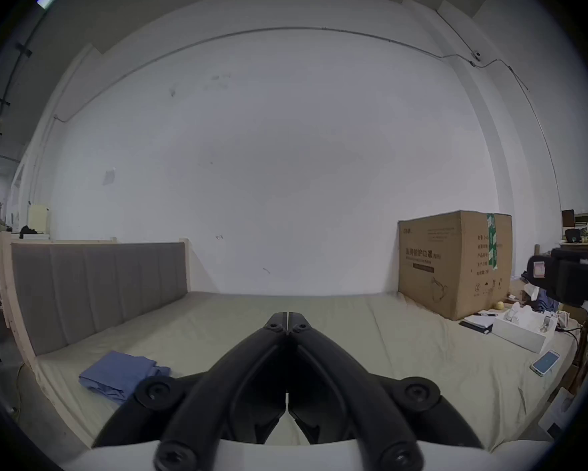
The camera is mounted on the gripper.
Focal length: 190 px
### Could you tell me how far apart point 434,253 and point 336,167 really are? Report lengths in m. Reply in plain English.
The direct distance between point 434,253 and point 336,167 works out to 0.83 m.

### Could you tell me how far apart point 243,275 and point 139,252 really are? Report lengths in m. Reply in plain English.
The direct distance between point 243,275 and point 139,252 works out to 0.69 m.

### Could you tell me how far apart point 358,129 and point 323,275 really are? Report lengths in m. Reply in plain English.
The direct distance between point 358,129 and point 323,275 works out to 1.11 m.

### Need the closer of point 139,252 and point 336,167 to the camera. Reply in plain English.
Of point 336,167 and point 139,252, the one nearer the lens is point 139,252.

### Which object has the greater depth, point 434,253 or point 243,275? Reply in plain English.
Seen from the camera, of point 434,253 and point 243,275 the further one is point 243,275.

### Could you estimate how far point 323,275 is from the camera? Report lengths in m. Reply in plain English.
The distance from the camera to point 323,275 is 1.23 m.

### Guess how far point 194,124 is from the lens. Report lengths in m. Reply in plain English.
The photo places point 194,124 at a depth of 1.26 m.

